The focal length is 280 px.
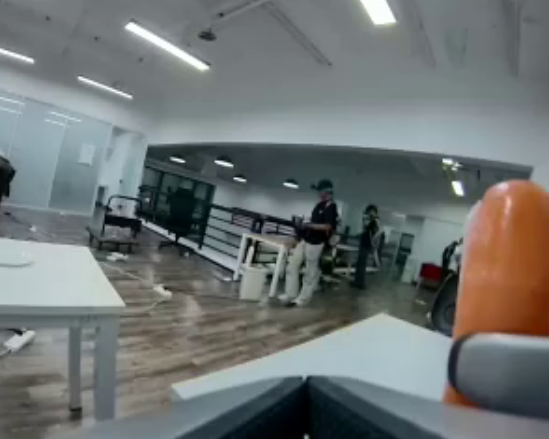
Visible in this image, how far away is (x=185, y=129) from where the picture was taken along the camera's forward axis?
4.873m

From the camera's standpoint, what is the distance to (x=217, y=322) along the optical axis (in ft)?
7.389

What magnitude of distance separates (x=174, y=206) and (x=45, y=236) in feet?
5.948

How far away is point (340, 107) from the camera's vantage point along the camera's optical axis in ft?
10.590

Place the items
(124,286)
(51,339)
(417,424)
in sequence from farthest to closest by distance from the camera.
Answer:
1. (124,286)
2. (51,339)
3. (417,424)

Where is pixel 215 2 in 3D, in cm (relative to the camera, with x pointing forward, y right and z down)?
(269.0, -67.4, -237.8)

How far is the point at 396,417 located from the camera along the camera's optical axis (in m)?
0.063

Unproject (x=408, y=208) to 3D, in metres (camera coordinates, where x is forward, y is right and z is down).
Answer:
(4.328, 2.179, -0.200)

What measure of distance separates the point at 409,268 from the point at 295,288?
2.227 meters

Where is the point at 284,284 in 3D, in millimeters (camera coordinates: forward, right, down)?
(3328, 119, 786)

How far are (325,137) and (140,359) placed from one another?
2.914 metres

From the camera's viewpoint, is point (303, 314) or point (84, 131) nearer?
point (303, 314)

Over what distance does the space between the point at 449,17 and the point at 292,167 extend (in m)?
3.252

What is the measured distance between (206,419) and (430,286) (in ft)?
15.430

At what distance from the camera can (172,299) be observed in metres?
2.457

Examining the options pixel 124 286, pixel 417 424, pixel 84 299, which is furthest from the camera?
pixel 124 286

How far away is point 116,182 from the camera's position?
15.536 ft

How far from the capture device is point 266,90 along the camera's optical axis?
392.1 cm

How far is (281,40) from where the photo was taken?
3.171 meters

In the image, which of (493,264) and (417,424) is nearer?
(417,424)

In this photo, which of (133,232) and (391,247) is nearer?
(133,232)

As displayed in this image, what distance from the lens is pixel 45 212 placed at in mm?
4213

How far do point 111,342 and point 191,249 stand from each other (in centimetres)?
380.7
